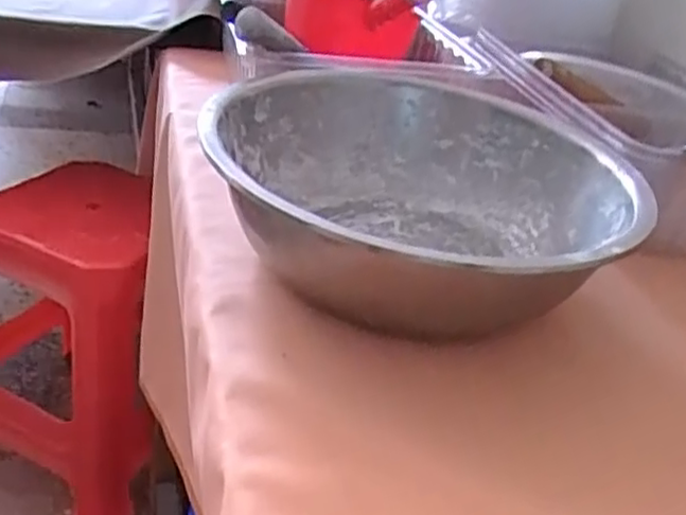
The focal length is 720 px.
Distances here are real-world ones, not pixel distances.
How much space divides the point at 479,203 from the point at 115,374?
1.968 ft

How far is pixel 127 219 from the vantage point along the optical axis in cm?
102.5

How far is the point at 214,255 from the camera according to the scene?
0.560m

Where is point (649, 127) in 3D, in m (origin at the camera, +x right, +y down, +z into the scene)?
(0.365, -0.155, 0.855)

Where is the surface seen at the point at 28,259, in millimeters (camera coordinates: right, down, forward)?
(-427, 2, 968)

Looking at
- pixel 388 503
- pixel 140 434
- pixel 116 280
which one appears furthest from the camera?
pixel 140 434

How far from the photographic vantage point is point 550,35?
1016mm

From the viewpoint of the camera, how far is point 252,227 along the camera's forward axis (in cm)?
53.2

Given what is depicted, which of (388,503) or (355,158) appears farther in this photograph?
(355,158)

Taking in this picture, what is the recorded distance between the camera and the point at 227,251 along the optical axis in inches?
22.33

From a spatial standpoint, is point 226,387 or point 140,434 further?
point 140,434

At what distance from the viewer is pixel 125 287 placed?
0.971 m

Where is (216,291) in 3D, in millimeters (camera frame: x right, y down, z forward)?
(-92, 25, 524)

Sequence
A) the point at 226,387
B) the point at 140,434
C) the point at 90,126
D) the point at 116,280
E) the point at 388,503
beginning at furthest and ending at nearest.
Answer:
the point at 90,126, the point at 140,434, the point at 116,280, the point at 226,387, the point at 388,503

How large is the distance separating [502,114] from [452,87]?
0.181 feet

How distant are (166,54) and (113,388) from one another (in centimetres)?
48.1

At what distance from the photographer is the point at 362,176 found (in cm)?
71.4

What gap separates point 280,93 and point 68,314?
0.516 meters

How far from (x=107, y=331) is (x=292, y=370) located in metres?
0.607

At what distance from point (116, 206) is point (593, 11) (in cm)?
73.4

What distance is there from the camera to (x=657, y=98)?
83.1 cm

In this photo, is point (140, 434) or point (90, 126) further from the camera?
point (90, 126)

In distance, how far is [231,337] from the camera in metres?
0.478
